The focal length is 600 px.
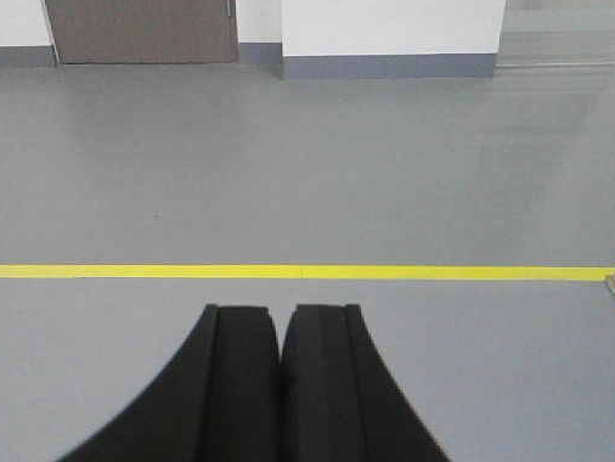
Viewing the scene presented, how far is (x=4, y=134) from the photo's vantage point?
232.0 centimetres

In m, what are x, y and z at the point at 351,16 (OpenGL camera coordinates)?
(0.193, 0.936, -2.588)

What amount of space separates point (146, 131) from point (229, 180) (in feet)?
1.778

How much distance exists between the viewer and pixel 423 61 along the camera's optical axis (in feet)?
8.823

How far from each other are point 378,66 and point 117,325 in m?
1.784

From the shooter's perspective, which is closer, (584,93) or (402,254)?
(402,254)

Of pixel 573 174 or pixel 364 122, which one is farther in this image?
pixel 364 122

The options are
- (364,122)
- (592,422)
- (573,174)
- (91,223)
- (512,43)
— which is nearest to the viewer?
(592,422)

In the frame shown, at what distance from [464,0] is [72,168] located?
5.710ft

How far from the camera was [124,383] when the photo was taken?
4.178 ft

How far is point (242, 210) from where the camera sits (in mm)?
1822

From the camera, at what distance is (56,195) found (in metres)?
1.924

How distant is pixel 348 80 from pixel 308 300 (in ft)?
5.074

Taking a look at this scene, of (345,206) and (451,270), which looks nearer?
(451,270)

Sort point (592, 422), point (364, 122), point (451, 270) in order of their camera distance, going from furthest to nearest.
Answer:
point (364, 122)
point (451, 270)
point (592, 422)

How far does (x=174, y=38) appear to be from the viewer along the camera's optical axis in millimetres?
2907

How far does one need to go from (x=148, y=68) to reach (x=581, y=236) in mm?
2121

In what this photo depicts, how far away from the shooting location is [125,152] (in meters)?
2.169

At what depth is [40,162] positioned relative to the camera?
2119 mm

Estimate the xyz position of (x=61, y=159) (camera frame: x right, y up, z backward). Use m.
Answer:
(-0.888, 0.256, -2.134)

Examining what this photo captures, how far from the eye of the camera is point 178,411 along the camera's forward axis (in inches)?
3.65

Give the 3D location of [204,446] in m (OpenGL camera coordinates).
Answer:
(-0.015, -0.032, -0.091)

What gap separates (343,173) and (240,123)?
0.567 meters
